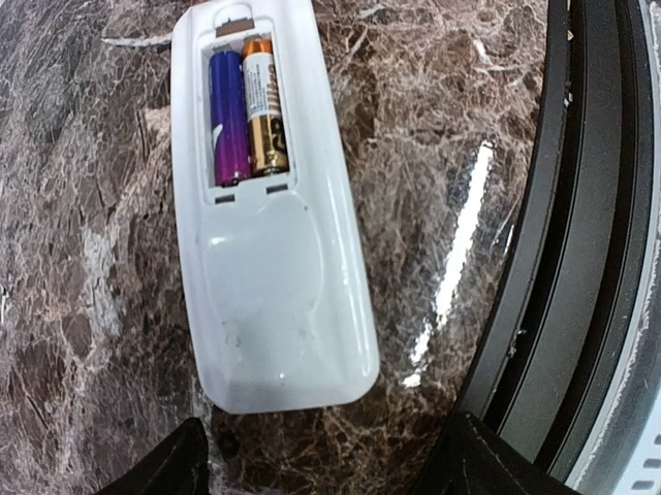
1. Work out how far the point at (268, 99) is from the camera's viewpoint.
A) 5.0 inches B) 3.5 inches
B
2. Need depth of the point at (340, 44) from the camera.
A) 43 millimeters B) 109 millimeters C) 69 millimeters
B
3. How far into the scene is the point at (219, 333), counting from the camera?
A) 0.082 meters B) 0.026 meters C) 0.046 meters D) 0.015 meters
A
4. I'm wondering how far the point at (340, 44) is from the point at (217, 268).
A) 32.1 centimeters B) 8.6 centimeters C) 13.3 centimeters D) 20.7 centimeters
B
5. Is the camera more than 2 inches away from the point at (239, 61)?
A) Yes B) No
A
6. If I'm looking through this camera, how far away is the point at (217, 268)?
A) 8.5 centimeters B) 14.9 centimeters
A
